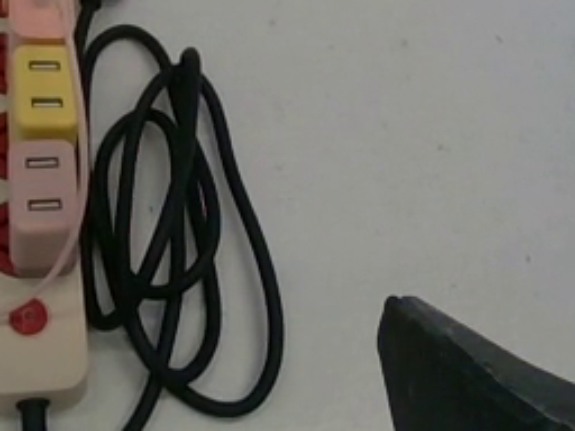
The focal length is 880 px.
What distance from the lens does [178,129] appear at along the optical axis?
0.414m

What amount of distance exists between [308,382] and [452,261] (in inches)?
3.86

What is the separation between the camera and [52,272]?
1.049ft

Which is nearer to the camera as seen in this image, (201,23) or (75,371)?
(75,371)

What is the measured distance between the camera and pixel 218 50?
18.12 inches

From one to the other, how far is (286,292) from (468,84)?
16.8 centimetres

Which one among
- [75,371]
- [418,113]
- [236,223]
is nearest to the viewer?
[75,371]

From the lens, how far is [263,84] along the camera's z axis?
45.7 centimetres

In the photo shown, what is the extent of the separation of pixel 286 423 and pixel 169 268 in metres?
0.083

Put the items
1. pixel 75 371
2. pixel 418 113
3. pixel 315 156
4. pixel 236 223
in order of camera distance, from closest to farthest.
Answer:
pixel 75 371 < pixel 236 223 < pixel 315 156 < pixel 418 113

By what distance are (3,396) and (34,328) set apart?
0.093 feet

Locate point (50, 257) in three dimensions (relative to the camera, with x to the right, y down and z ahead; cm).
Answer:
(-9.2, 1.6, 33.2)

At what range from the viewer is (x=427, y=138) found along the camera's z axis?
0.468m

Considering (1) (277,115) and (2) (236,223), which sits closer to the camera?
(2) (236,223)

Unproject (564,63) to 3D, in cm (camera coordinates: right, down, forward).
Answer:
(15.6, -8.7, 51.5)

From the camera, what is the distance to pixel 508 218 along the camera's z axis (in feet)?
1.503

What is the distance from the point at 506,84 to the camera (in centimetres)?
49.8

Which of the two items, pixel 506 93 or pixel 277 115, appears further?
pixel 506 93

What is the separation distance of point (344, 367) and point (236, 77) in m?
0.158

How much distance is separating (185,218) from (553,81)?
233 mm

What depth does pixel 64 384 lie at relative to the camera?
1.103 feet

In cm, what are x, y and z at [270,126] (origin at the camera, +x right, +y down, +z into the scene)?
(-0.9, -4.5, 44.6)

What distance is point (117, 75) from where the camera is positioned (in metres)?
0.437
